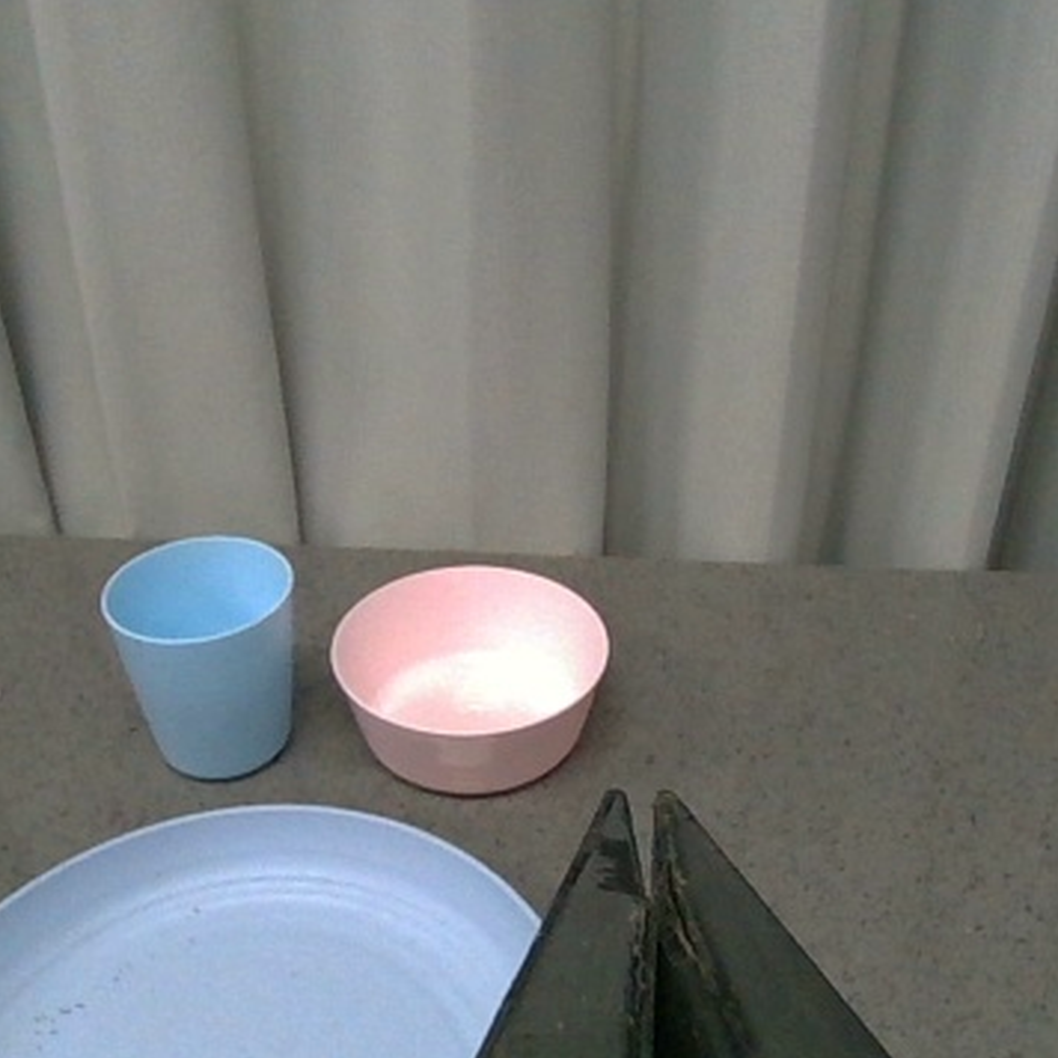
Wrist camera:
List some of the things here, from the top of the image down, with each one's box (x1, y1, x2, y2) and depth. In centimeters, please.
1. light blue cup: [101, 535, 294, 779]; 52.0 cm
2. pink bowl: [330, 565, 609, 796]; 55.9 cm

